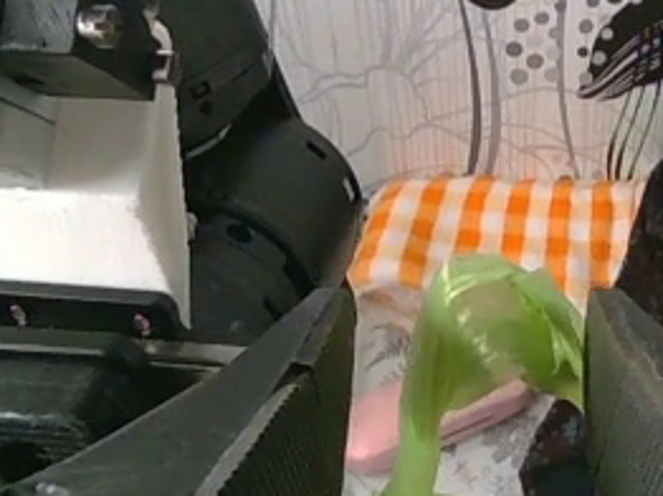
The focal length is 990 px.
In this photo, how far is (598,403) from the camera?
125 mm

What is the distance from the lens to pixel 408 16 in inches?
31.16

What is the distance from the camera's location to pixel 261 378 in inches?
4.20

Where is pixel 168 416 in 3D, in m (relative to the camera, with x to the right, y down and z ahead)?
(-0.015, 0.016, 0.098)

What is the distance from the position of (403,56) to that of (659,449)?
2.489 feet

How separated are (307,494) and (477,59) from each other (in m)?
0.731

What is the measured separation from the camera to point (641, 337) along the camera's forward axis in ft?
0.374

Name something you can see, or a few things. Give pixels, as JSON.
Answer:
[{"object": "bag strip", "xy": [474, 347]}]

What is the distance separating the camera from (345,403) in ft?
0.469

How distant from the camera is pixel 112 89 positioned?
13.6 centimetres

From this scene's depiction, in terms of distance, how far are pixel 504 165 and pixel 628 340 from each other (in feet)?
2.596

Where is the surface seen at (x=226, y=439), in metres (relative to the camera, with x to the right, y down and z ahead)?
(-0.009, 0.017, 0.091)

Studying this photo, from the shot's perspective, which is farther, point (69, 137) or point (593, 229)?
point (593, 229)

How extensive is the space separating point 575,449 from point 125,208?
0.646m

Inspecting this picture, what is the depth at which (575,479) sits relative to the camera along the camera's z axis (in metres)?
0.723

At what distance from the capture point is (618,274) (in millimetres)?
764
